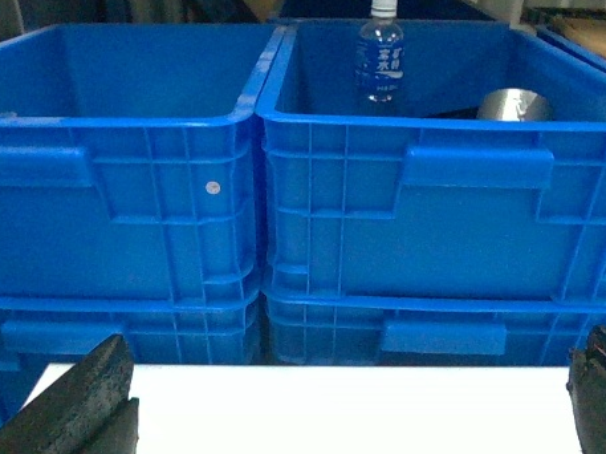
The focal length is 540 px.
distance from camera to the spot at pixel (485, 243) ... 41.8 centimeters.
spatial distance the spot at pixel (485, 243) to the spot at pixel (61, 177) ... 31.8 centimeters.
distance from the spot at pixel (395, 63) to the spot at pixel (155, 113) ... 33.9 centimeters.
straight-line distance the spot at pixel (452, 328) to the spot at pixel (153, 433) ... 25.1 centimeters.
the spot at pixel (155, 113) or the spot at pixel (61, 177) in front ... The spot at pixel (61, 177).
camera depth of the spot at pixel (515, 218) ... 40.6 centimeters.
